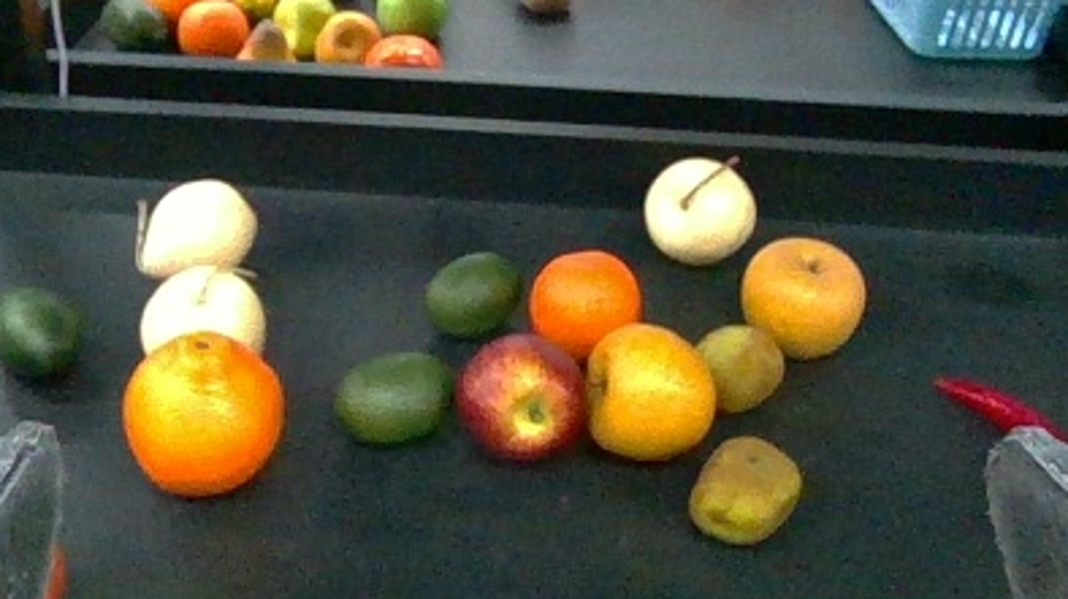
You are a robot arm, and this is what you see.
In the photo, the red apple appears, relative to the cream pear, more to the left.
The answer for where the cream pear is vertically in the image relative to the red apple is up.
